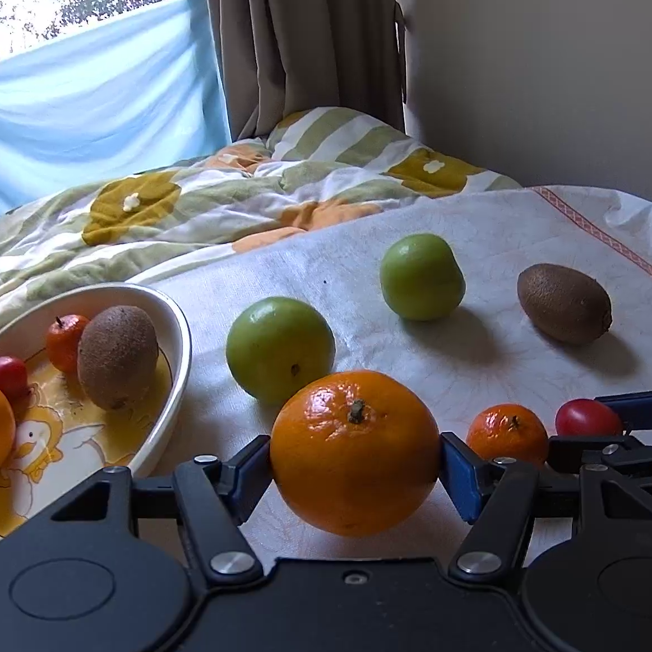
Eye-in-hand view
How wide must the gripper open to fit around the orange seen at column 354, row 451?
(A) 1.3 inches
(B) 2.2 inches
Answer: (B) 2.2 inches
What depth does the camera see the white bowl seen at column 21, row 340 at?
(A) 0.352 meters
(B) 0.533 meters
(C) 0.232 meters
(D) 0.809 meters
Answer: (C) 0.232 meters
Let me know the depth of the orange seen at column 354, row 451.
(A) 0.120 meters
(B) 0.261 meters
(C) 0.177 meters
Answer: (A) 0.120 meters
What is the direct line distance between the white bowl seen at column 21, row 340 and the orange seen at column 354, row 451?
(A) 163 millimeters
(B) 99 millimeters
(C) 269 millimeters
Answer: (C) 269 millimeters
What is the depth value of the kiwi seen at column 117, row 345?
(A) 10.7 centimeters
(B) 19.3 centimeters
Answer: (B) 19.3 centimeters
